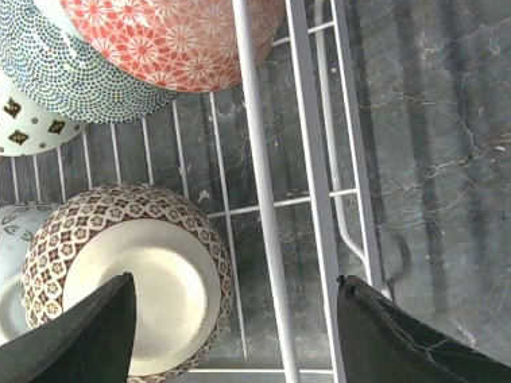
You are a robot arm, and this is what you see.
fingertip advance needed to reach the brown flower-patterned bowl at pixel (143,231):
2.9 in
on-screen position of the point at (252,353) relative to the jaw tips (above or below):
below
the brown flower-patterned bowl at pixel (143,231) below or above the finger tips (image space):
above
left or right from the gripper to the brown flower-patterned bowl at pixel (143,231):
left
